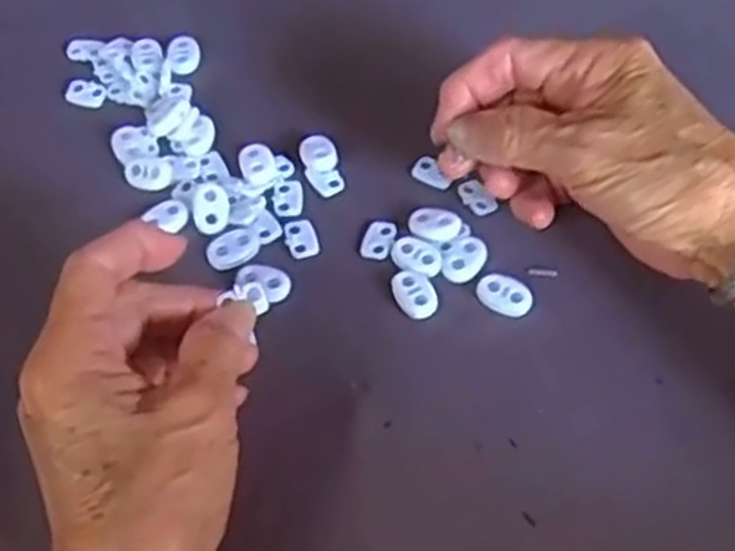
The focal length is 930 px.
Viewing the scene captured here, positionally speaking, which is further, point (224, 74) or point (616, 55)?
point (224, 74)

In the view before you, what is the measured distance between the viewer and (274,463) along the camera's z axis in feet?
1.13

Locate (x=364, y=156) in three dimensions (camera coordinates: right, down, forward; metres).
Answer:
(-0.001, -0.054, 0.424)

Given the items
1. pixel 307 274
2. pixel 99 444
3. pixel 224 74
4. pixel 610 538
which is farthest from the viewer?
pixel 224 74

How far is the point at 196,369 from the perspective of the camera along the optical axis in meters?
0.30

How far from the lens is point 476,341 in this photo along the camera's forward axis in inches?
14.61

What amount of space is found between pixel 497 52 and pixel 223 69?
5.98 inches

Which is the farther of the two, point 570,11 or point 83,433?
point 570,11

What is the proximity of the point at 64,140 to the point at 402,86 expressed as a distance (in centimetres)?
16.2

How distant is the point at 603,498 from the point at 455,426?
59 mm

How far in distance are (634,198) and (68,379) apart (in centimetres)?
20.0

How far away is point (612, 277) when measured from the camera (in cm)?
38.2

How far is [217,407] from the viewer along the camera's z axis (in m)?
0.29

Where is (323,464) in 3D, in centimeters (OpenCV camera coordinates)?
(-1.6, 7.0, 34.4)

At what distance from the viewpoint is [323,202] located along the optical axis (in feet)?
1.34

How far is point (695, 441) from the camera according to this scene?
344 millimetres

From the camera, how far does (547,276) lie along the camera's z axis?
0.39 metres

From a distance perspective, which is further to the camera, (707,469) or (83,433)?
(707,469)

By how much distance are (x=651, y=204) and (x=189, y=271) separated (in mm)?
184

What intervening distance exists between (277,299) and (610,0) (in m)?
0.24

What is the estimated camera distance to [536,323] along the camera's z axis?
0.38 metres

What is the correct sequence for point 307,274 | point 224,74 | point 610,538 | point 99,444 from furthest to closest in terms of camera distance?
point 224,74, point 307,274, point 610,538, point 99,444

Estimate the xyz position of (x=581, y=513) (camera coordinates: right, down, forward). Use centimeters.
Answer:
(7.6, 8.5, 33.3)
